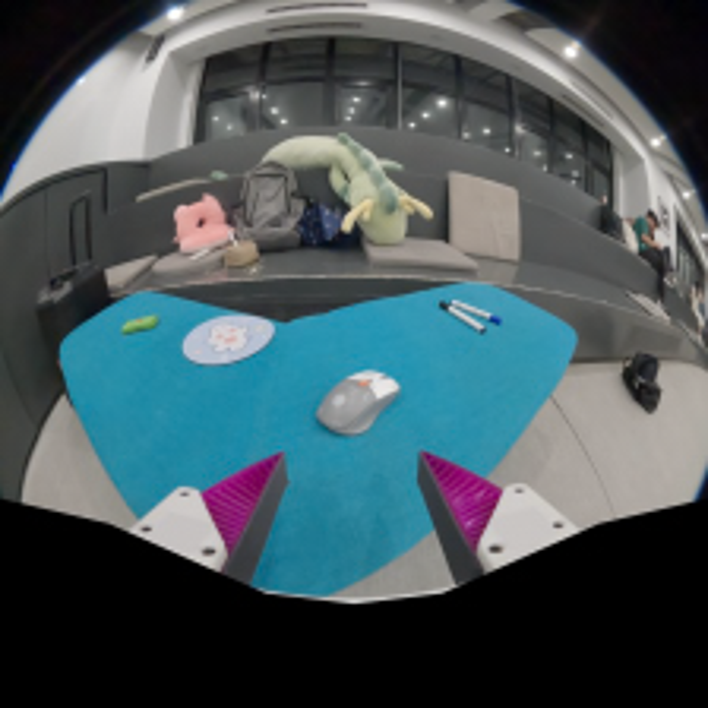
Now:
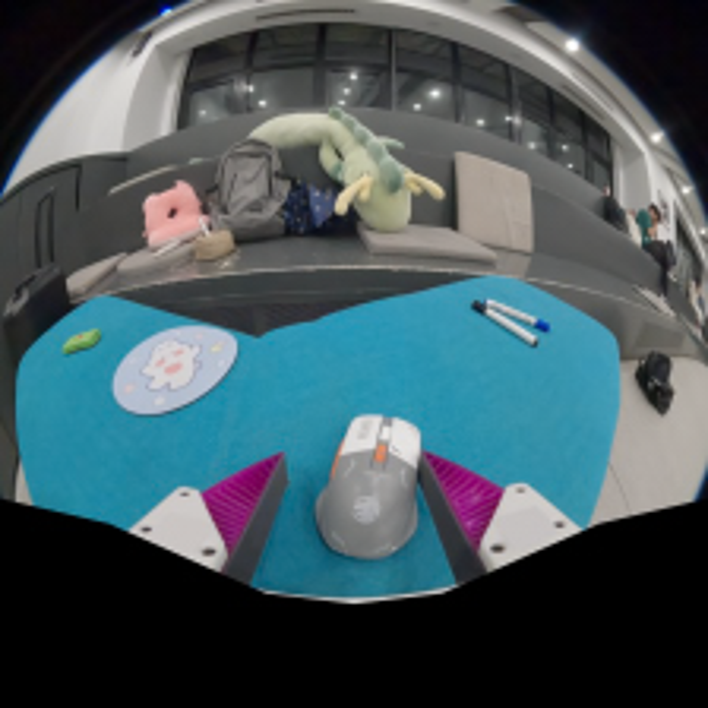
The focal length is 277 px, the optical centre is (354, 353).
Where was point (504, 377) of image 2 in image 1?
[449, 350]
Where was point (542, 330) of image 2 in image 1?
[494, 323]
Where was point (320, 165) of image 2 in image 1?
[330, 186]
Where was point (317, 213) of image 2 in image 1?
[327, 229]
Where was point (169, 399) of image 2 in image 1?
[231, 357]
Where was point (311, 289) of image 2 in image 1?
[322, 292]
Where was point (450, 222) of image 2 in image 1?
[443, 235]
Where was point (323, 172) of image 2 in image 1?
[333, 192]
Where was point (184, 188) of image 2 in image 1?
[210, 200]
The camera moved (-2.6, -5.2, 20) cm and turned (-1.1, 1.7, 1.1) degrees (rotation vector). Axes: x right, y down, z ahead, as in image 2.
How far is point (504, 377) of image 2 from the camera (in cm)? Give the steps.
In image 1: (449, 350)
Lens distortion: too large to triangulate
Estimated depth ≈ 32.3 cm
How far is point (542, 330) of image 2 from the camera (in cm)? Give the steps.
In image 1: (494, 323)
Lens distortion: too large to triangulate
Estimated depth ≈ 43.7 cm
